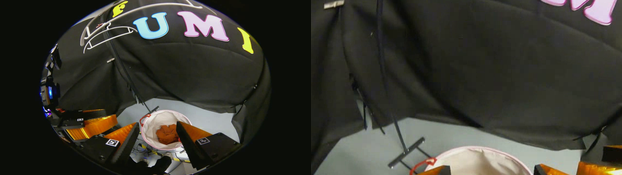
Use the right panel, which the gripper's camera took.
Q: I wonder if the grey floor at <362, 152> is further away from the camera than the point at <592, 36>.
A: yep
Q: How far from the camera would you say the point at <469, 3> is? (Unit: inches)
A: 24.6 in
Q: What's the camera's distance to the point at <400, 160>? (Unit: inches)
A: 36.9 in
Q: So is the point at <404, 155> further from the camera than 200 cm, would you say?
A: nope
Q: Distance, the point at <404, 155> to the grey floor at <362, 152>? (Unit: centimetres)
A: 30.3 cm
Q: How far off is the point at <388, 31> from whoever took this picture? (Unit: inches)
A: 30.0 in
